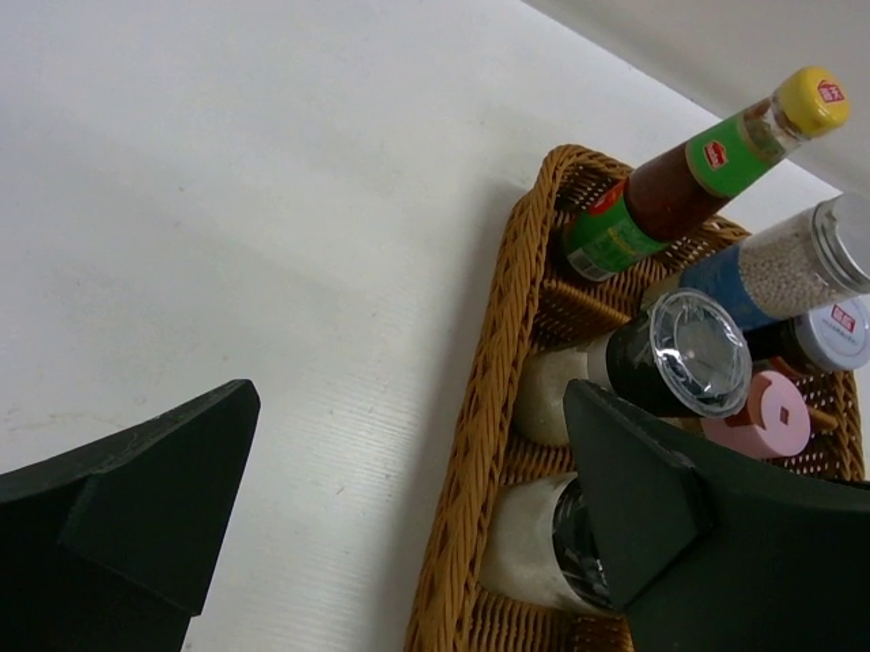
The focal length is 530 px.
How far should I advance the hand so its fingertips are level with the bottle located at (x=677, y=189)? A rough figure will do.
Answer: 17 cm
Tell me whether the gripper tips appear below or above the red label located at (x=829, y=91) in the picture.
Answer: Below
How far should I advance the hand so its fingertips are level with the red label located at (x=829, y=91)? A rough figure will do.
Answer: 16 cm
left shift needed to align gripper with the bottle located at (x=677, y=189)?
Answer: No
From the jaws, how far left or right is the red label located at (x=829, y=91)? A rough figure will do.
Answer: Right by 19 cm
